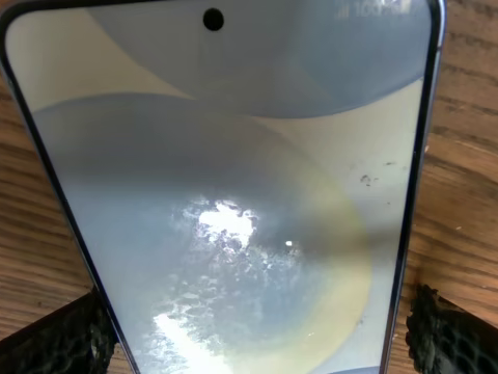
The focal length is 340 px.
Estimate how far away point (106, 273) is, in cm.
8.7
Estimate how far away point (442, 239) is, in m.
0.09
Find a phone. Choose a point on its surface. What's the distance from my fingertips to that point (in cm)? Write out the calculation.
Where the fingertips would meet: at (263, 307), depth ≈ 9.5 cm
Phone: at (226, 114), depth ≈ 6.9 cm
Forward = object depth - fingertip depth = 6.9 - 9.5 = -2.6 cm
Right of the fingertips ≈ -0.7 cm
Down from the fingertips ≈ -4.9 cm
Straight-line distance = √(forward² + right² + down²) = √((-2.6)² + (-0.7)² + (-4.9)²) = 5.6 cm
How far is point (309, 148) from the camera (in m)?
0.07
